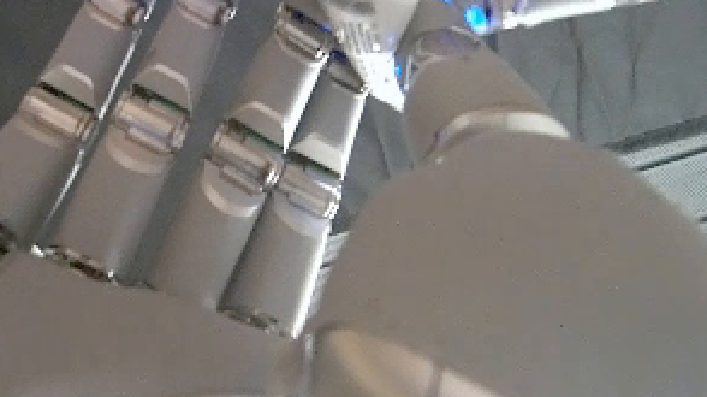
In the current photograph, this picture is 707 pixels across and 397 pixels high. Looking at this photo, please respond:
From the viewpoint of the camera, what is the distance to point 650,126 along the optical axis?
0.887 meters

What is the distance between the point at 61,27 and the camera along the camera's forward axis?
22.72 inches

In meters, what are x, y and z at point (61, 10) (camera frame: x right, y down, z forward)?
(-0.344, -0.207, 0.563)

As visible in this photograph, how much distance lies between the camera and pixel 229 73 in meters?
0.670

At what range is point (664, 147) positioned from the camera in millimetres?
912

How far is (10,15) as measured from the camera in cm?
55.1

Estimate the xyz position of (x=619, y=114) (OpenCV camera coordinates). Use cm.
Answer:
(34.5, -11.0, 85.9)

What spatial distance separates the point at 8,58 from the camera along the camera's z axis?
1.917 feet

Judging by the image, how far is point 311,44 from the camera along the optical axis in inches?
4.91

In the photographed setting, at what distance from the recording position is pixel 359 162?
82.4 cm

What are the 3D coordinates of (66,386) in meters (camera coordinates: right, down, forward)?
(-0.030, 0.019, 0.052)

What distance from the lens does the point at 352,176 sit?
84.1cm
